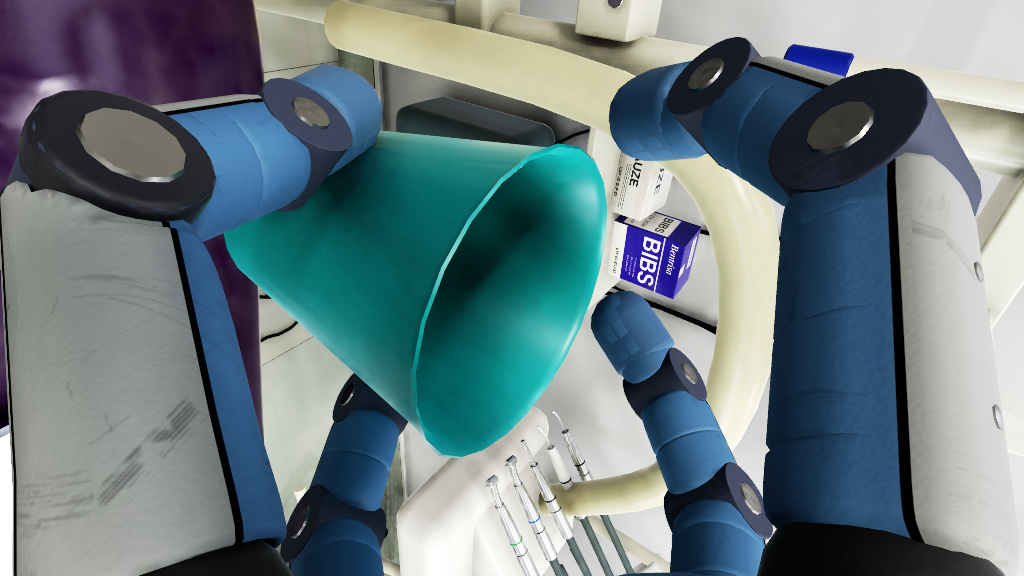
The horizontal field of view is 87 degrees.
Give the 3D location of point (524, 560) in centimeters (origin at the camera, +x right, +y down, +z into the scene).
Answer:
(1.6, 35.7, 71.2)

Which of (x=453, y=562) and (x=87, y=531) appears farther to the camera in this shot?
(x=453, y=562)

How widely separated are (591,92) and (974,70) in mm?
437

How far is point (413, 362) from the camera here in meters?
0.09

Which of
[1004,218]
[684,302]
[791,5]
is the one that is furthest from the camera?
[684,302]

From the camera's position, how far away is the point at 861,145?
0.199 feet

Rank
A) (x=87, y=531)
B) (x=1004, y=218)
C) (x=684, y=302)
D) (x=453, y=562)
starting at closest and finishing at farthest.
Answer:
(x=87, y=531)
(x=1004, y=218)
(x=453, y=562)
(x=684, y=302)

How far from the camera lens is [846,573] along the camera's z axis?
4.2cm

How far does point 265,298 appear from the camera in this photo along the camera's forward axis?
44.54 inches

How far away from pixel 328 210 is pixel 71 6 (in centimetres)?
33.5

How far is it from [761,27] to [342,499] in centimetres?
71.2

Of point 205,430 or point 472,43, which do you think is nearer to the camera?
point 205,430

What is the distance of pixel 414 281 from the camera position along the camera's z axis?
0.293ft

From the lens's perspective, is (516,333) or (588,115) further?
(588,115)

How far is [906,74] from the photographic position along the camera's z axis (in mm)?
61

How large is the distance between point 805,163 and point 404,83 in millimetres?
1041

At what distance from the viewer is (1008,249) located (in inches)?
13.58

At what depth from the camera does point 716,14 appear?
0.66 m

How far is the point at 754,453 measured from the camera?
901mm

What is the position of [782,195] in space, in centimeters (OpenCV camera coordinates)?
(3.7, -1.3, 7.5)

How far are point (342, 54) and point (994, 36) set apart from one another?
0.98 metres

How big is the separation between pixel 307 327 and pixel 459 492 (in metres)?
0.67

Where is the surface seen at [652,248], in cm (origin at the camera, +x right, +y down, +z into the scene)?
(17.4, -4.9, 67.0)
